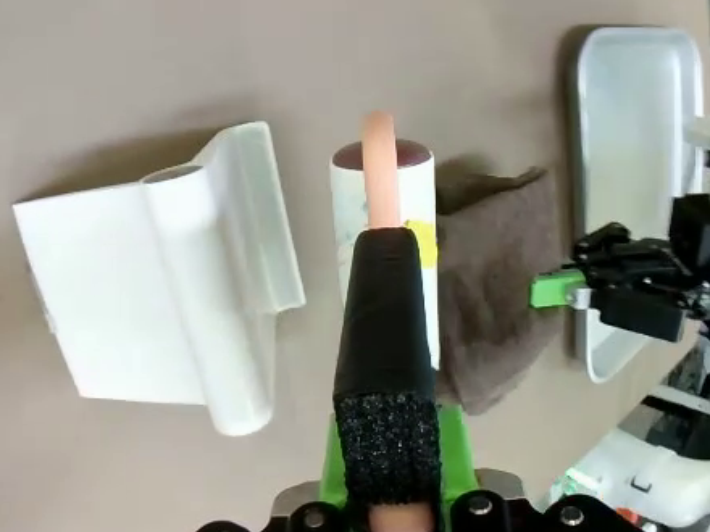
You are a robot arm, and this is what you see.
Is pixel 310,284 in excess of 200 mm from the lens? True or false?
Answer:
true
Estimate the camera's range to pixel 207,47.
Answer:
Maybe 281 mm.
Pick the nearer of pixel 575,134 and pixel 83,207.
Answer:
It looks like pixel 83,207 is nearer.
Could you figure out which of pixel 252,18 and pixel 589,436 is farther away?
Answer:
It would be pixel 589,436.
Say the depth of pixel 660,158.
Answer:
Somewhere near 634 mm.
what's the real distance pixel 252,18 to pixel 310,284
Answer:
Roughly 158 mm in a straight line.
If I drew a straight line from pixel 83,207 to pixel 207,47, how long would it be?
Answer:
Roughly 110 mm in a straight line.
